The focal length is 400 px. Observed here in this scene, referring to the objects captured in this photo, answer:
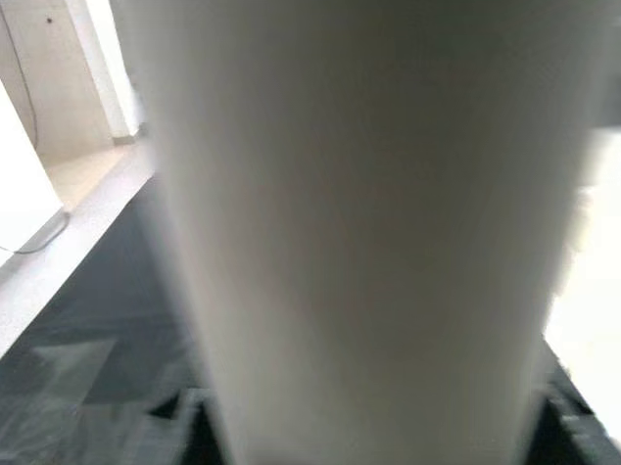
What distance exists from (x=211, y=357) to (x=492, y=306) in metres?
0.041

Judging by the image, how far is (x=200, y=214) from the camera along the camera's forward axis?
1.92 inches

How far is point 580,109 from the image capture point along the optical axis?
0.041 metres

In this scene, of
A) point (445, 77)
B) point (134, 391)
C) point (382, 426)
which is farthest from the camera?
point (134, 391)

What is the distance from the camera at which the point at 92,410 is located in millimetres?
229

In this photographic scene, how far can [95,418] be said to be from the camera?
0.224 meters

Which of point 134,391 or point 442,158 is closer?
point 442,158

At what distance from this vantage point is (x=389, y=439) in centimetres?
6.1

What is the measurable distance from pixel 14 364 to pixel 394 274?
0.316 meters

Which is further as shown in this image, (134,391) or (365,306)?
(134,391)

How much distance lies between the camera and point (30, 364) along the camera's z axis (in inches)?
10.48

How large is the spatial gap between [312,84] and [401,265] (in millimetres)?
22

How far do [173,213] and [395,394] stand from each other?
39 mm

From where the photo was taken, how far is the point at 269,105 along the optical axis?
41 mm

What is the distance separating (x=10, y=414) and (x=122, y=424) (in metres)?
0.074

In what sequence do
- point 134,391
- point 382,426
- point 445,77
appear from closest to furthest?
1. point 445,77
2. point 382,426
3. point 134,391

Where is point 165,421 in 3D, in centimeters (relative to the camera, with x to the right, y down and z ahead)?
(-2.4, 3.1, 6.6)

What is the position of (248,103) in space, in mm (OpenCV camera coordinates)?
(-6, -14, 41)

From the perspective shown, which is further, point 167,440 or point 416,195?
point 167,440

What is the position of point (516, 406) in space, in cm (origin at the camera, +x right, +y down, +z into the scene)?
(3.2, 2.7, 6.2)

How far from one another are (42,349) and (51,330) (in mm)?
20

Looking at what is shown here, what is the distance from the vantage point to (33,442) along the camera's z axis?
8.49 inches

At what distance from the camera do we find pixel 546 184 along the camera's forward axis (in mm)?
44
